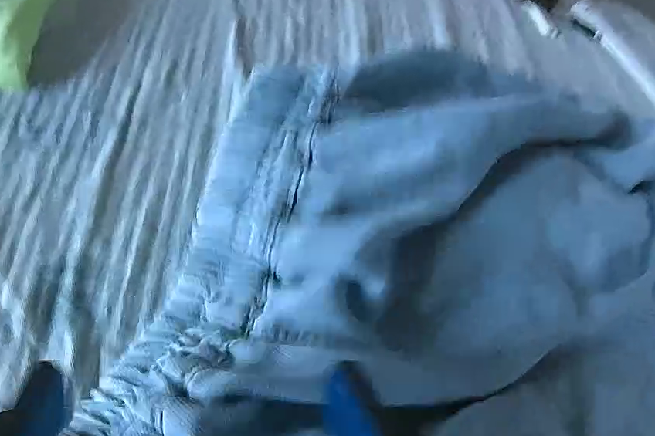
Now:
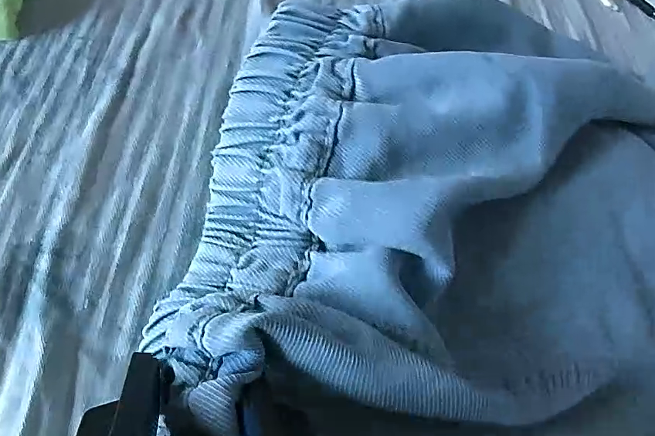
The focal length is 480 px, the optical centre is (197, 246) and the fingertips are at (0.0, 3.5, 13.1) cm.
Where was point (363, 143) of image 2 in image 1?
[317, 199]
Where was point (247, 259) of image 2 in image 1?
[217, 294]
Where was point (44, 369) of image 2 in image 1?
[74, 364]
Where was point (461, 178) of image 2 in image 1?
[395, 216]
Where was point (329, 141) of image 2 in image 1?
[290, 200]
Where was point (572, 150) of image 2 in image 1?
[499, 171]
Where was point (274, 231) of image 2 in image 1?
[240, 271]
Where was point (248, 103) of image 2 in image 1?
[228, 170]
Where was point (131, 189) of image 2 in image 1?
[135, 219]
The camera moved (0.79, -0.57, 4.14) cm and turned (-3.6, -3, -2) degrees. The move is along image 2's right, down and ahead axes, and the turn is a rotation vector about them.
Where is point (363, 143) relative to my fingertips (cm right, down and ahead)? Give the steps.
Same point in image 1: (317, 199)
Lens distortion: too large to triangulate
Depth by eye: about 14.6 cm
Right of the camera: about 5.4 cm
Down from the camera: about -3.3 cm
From the fingertips = (right, down, depth) - fingertips = (5.4, -3.3, 14.6) - (0.0, 3.5, 13.1) = (5.4, -6.8, 1.5) cm
Would closing now pinch that exact spot? no
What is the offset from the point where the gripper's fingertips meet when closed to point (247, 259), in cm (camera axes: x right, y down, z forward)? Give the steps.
Same point in image 1: (217, 294)
Lens distortion: small
Without the rotation = (217, 294) rotated by (3.6, 3, 2) degrees = (241, 265)
Shift in x = 241 - 247 = -6 px, too small to triangulate
Depth by eye: about 13.8 cm
Right of the camera = (x - centre x) * depth / focal length = (247 - 197) * 13.8 / 480 = 1.4 cm
Down from the camera = (y - centre y) * depth / focal length = (259 - 246) * 13.8 / 480 = 0.4 cm
From the fingertips = (right, down, depth) - fingertips = (1.4, 0.4, 13.8) - (0.0, 3.5, 13.1) = (1.4, -3.1, 0.7) cm
Would closing now pinch that exact spot? no
